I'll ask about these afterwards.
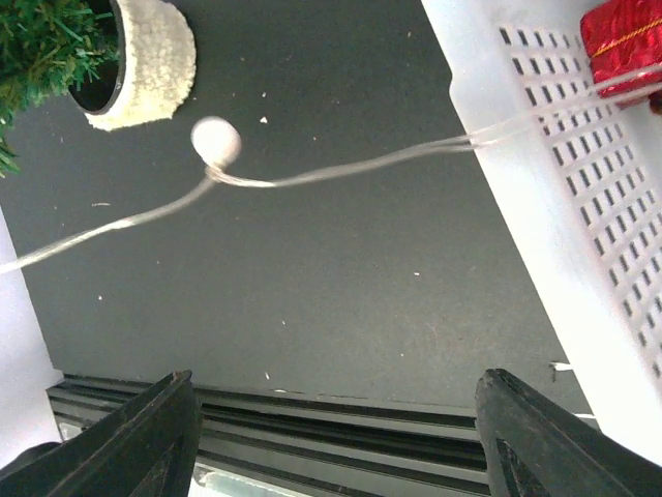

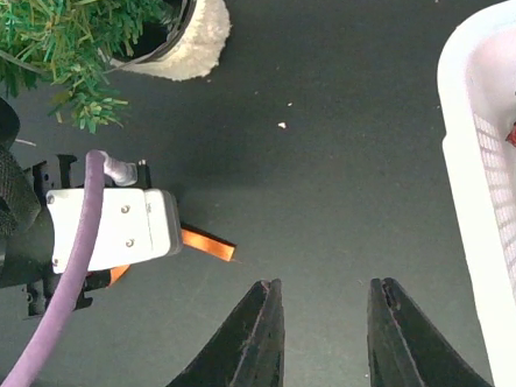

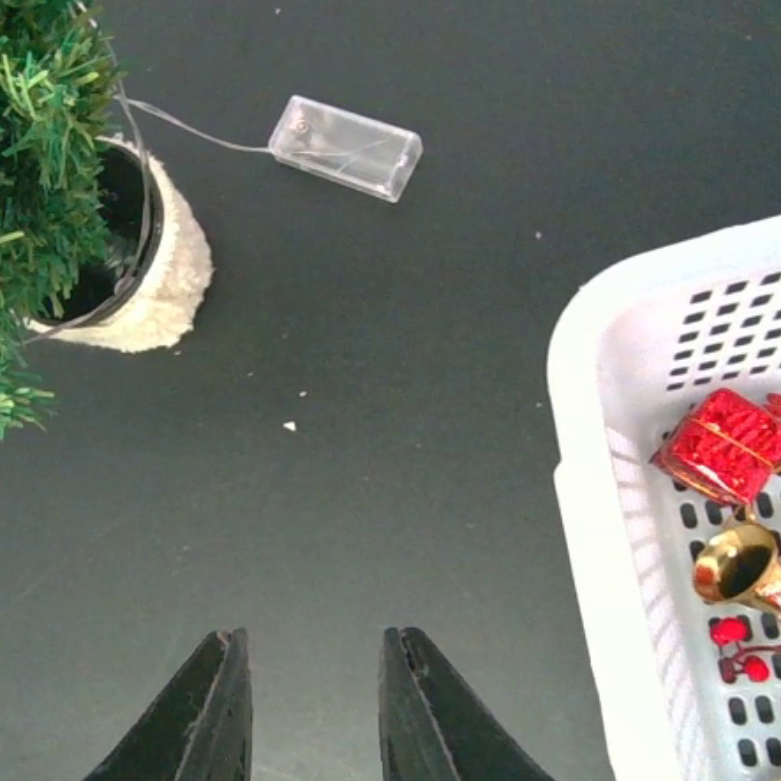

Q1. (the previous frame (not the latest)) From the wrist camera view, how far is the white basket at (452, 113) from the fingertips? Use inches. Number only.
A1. 6.4

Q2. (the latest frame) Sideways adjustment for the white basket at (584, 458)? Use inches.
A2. 3.4 to the right

